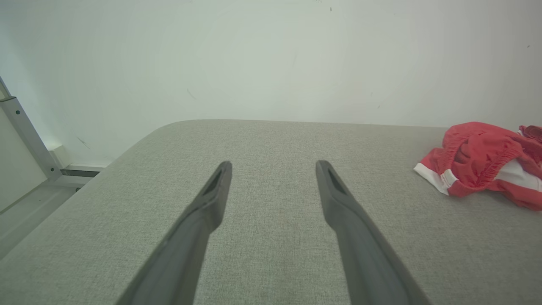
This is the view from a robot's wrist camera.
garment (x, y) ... (x=479, y=156)
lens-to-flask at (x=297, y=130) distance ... Not visible
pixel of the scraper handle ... Not visible
